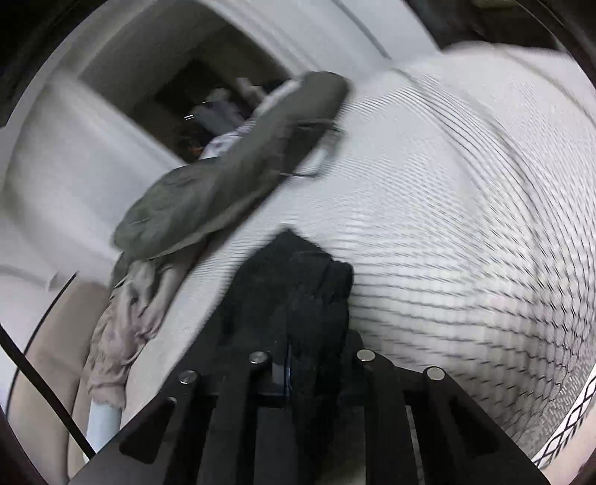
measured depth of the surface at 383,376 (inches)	3
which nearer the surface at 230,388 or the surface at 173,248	surface at 230,388
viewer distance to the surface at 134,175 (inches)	45
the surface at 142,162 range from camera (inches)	44
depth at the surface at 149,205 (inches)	25
